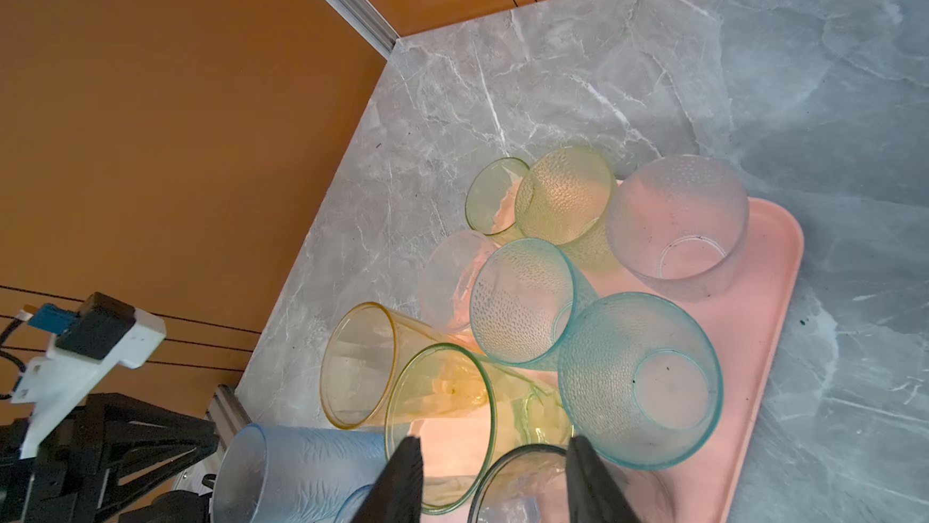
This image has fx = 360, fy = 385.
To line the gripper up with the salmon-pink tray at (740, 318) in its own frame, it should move 171mm right and 67mm down.
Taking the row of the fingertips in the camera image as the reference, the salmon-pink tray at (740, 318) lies above it.
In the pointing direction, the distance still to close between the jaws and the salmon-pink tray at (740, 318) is 149mm.
